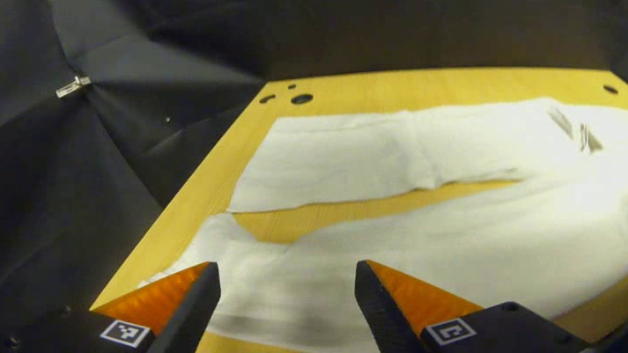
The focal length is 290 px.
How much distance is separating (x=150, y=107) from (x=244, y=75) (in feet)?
0.956

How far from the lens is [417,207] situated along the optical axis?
0.334 meters

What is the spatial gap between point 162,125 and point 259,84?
1.034 feet

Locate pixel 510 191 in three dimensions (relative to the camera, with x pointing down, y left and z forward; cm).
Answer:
(3.1, -24.8, 29.3)

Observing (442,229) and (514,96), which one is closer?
(442,229)

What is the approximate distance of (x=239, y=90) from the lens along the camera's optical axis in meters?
0.755

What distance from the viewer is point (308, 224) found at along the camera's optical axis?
35.3 centimetres

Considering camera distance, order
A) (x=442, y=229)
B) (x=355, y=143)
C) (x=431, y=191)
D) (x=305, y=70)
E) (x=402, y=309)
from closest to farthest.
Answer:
1. (x=402, y=309)
2. (x=442, y=229)
3. (x=431, y=191)
4. (x=355, y=143)
5. (x=305, y=70)

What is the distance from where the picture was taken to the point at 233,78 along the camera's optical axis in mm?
727

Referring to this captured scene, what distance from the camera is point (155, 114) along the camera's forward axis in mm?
685

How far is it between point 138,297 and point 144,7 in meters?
0.765

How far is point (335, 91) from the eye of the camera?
2.101ft

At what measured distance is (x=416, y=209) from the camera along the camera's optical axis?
321 mm

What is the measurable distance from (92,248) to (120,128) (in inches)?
16.50

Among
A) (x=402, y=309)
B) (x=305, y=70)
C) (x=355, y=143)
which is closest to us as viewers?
(x=402, y=309)

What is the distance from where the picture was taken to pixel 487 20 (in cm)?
43.8

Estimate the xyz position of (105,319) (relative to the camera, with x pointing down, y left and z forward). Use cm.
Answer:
(6.4, 7.2, 6.9)

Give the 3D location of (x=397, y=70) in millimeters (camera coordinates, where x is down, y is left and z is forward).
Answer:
(-294, -218, 642)

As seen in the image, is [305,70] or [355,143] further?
[305,70]

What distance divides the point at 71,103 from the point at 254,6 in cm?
56.2

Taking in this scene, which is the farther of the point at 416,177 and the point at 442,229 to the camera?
the point at 416,177

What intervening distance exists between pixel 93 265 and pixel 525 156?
1.054m

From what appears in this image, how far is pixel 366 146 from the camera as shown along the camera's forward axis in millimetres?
452
